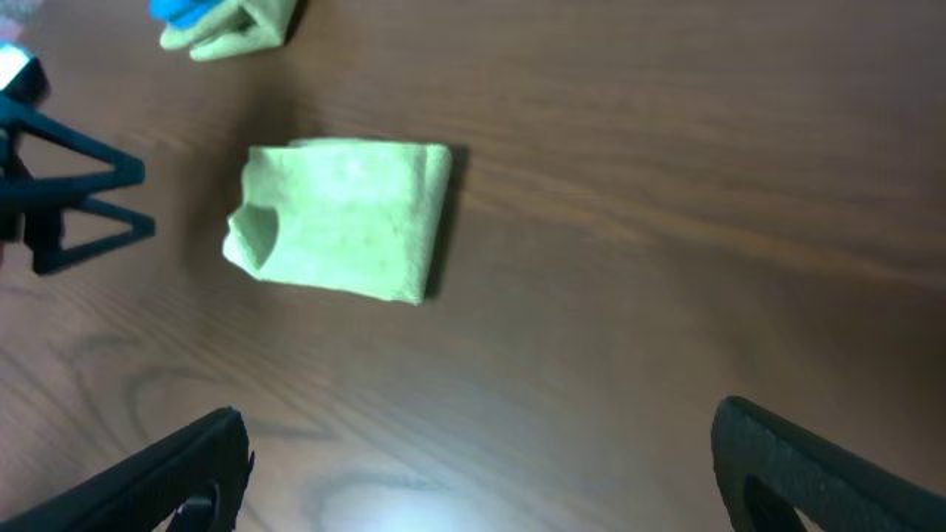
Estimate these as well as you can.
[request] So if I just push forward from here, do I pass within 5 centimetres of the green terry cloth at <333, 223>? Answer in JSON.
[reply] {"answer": false}
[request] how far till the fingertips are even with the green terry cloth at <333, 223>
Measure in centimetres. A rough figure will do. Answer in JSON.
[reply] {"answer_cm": 25}
